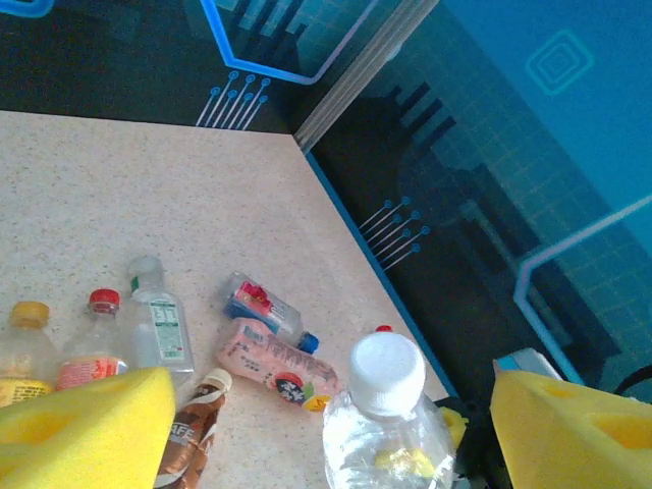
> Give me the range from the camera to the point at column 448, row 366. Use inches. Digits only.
31.8
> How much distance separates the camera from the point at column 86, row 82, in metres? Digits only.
0.548
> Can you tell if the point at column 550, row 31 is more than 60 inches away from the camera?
No
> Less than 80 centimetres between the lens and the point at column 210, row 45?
Yes
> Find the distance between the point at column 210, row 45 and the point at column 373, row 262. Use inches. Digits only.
20.4
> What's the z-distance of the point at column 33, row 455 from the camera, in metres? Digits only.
0.056
